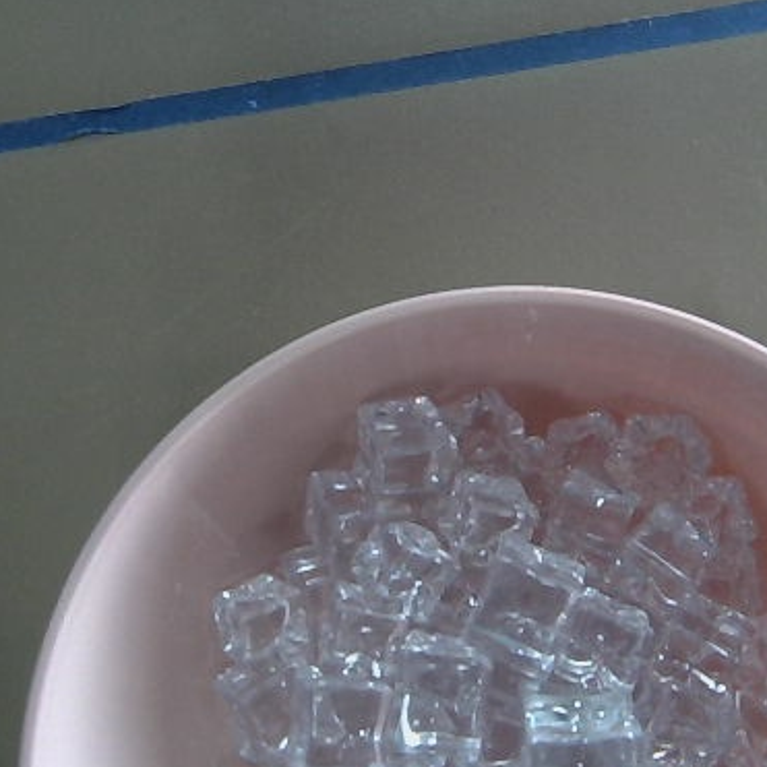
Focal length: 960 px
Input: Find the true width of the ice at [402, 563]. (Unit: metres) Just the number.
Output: 0.023
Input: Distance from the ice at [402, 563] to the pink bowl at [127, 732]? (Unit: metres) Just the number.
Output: 0.076
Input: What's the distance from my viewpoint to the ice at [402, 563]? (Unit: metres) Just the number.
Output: 0.246
